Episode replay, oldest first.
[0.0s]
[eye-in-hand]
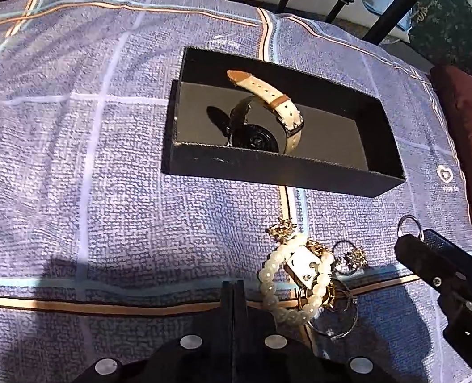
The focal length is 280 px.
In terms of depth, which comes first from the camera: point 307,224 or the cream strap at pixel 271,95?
the cream strap at pixel 271,95
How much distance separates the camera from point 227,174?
around 20.0 cm
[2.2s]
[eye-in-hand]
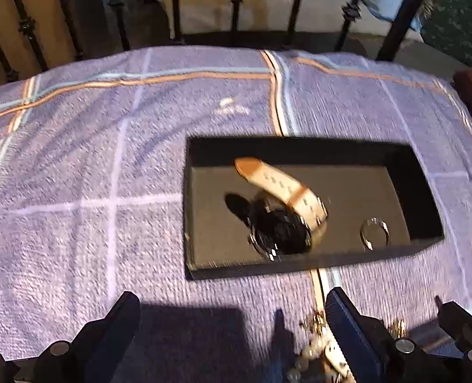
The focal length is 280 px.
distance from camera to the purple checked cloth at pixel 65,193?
around 20.3 cm
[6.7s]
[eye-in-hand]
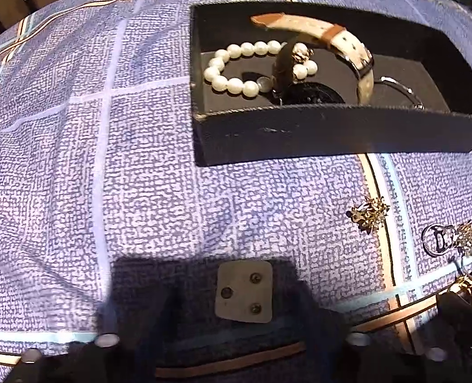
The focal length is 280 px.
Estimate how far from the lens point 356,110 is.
around 11.2 cm
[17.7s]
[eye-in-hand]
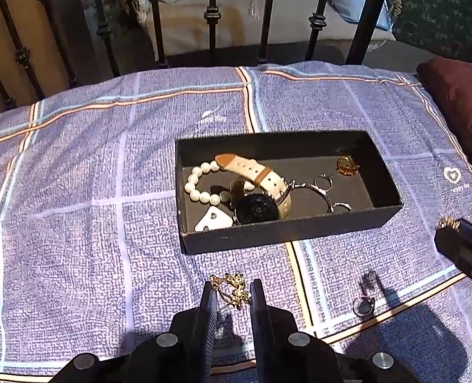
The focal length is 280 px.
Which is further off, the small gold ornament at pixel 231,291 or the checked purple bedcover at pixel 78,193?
the checked purple bedcover
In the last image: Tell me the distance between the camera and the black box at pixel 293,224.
around 21.2 cm
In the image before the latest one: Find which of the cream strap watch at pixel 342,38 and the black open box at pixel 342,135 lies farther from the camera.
the black open box
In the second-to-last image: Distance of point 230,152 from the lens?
around 13.6 cm
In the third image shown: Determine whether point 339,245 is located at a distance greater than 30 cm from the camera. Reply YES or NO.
NO
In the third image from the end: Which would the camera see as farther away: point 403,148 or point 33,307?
point 403,148
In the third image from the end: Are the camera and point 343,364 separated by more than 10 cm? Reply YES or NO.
YES
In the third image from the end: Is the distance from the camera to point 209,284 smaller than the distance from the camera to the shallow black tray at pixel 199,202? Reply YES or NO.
YES
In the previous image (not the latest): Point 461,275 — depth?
around 11.9 cm
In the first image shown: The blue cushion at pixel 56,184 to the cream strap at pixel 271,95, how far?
around 15.9 cm
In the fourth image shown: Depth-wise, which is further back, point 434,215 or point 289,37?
point 289,37
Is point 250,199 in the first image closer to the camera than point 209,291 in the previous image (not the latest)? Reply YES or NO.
NO
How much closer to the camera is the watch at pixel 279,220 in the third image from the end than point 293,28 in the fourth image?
74.4 cm
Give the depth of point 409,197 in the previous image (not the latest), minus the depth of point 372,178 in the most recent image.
-12.9 cm
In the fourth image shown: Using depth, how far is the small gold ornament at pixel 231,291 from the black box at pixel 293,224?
around 9.9 cm
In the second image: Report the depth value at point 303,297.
around 18.5 cm
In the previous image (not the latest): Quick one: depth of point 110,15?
around 20.5 cm
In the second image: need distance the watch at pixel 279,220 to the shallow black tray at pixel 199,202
around 6.4 cm
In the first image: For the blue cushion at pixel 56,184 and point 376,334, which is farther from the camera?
point 376,334
